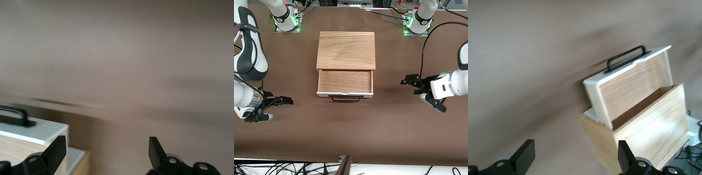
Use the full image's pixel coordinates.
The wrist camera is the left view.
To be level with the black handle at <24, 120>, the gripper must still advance 15.2 cm.
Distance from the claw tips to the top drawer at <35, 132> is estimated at 21.3 cm.
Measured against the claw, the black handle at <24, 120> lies left.
